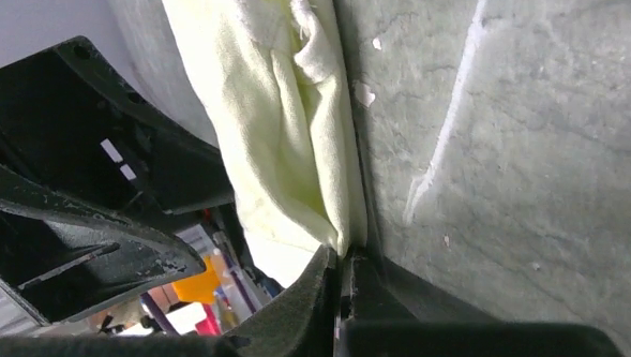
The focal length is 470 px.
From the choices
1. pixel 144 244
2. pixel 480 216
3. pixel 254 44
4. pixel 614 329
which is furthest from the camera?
pixel 144 244

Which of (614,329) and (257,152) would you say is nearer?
(614,329)

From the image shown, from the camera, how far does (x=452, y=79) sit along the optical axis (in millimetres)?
78

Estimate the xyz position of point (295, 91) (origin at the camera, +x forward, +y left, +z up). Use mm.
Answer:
(112, 4, 20)

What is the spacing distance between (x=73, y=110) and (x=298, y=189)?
0.555ft

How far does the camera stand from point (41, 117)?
0.235 meters

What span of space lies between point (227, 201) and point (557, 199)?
0.204 m

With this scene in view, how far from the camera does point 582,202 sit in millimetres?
62

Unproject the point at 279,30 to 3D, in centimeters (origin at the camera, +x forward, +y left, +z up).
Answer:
(10.4, 0.8, 3.2)

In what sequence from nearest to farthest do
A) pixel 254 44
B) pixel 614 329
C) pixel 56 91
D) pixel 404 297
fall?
pixel 614 329 < pixel 254 44 < pixel 404 297 < pixel 56 91

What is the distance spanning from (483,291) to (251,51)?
0.241 feet

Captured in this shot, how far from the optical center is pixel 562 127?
0.198ft

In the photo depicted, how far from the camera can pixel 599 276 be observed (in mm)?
64

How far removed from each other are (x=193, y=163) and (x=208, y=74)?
0.125m

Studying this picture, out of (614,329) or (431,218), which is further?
(431,218)

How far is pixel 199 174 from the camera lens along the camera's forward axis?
0.800 ft

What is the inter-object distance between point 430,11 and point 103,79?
212 millimetres

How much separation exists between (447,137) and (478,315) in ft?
0.138

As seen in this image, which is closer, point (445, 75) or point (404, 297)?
point (445, 75)

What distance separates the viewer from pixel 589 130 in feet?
0.186

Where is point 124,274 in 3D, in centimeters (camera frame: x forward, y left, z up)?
(20.5, 8.0, -4.1)

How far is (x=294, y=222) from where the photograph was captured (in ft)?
0.429

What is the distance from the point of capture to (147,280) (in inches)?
7.93
